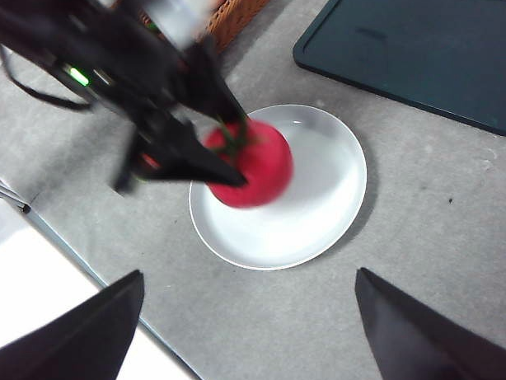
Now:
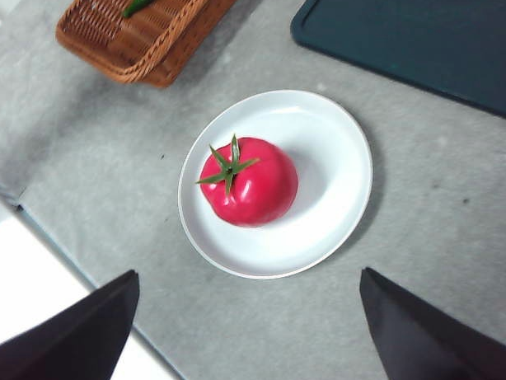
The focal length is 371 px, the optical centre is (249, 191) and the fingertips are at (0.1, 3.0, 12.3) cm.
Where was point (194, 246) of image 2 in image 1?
[203, 241]
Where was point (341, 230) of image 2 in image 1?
[339, 226]
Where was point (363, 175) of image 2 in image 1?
[358, 178]
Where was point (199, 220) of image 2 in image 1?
[207, 219]
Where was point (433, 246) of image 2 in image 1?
[422, 240]
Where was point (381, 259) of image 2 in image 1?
[376, 252]
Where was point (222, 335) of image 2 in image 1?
[229, 325]
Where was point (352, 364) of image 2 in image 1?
[350, 348]
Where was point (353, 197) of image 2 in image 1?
[350, 197]
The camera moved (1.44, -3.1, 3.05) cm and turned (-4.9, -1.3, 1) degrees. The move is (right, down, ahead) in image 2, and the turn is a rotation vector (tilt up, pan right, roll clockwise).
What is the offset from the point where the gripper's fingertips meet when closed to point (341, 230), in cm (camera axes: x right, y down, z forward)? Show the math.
Match in image 1: (339, 226)
Lens distortion: small
With the camera's turn undone = (339, 226) rotated by (4.9, 1.3, -1) degrees = (348, 193)
Disparity in y = 193 - 230 = -37 px
Pixels from centre = 193 - 191 = 2 px
Depth = (focal length · move down - pixels from centre · move ahead) / disparity = (371 · (-3.1) - 2 · 3.05) / (-37) = (-1150.1 - 6.1) / (-37) = -1156.2 / (-37) = 31.2 cm
Right of the camera = (x - centre x) · depth / focal length = (341 - 249) · 31.2 / 371 = 7.7 cm
Down from the camera = (y - centre y) · depth / focal length = (230 - 191) · 31.2 / 371 = 3.3 cm
Offset = (right, down, depth) - fingertips = (7.7, 3.3, 31.2) - (0.1, 3.0, 12.3) = (7.6, 0.3, 18.9) cm
Would closing now pinch that exact spot? no
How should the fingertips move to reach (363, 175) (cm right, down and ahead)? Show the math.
Match in image 1: (358, 178)
Lens distortion: small
With the camera's turn undone = (358, 178) rotated by (4.9, 1.3, -1) degrees = (367, 144)
Disparity in y = 144 - 175 = -31 px
Pixels from centre = 144 - 191 = -47 px
Depth = (focal length · move down - pixels from centre · move ahead) / disparity = (371 · (-3.1) - (-47) · 3.05) / (-31) = (-1150.1 - (-143.35)) / (-31) = -1006.75 / (-31) = 32.5 cm
Right of the camera = (x - centre x) · depth / focal length = (363 - 249) · 32.5 / 371 = 10.0 cm
Down from the camera = (y - centre y) · depth / focal length = (175 - 191) · 32.5 / 371 = -1.4 cm
Offset = (right, down, depth) - fingertips = (10.0, -1.4, 32.5) - (0.1, 3.0, 12.3) = (9.9, -4.4, 20.2) cm
Would closing now pinch that exact spot? no
